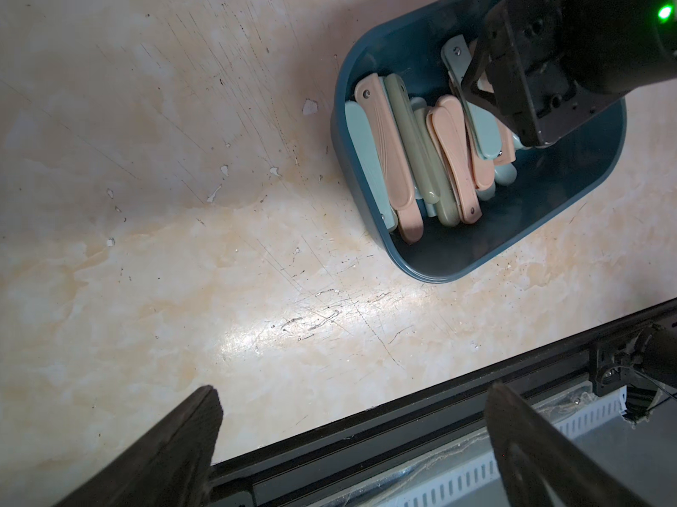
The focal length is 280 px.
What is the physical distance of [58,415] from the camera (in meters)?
0.205

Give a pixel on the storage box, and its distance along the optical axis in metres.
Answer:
[436,271], 0.203 metres

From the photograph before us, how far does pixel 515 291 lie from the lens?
30.7cm

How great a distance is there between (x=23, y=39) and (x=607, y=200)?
0.537 m

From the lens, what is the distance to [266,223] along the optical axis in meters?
0.224

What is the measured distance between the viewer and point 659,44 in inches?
3.97

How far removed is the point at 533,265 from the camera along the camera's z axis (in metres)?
0.309

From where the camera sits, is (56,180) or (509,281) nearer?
(56,180)

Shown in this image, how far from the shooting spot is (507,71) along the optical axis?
13.9cm

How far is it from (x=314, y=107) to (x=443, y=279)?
0.157m

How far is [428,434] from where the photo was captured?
0.295m

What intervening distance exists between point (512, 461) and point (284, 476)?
0.783 feet

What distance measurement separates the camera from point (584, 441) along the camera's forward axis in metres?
0.364

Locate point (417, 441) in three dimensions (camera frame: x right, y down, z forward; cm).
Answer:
(8.2, 18.0, 29.3)

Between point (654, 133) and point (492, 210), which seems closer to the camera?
point (492, 210)

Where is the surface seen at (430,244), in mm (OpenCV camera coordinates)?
(78, -8, 238)

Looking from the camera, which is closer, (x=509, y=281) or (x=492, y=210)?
(x=492, y=210)

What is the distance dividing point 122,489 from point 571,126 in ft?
0.706

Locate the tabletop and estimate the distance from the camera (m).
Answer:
(313, 324), 0.247 m
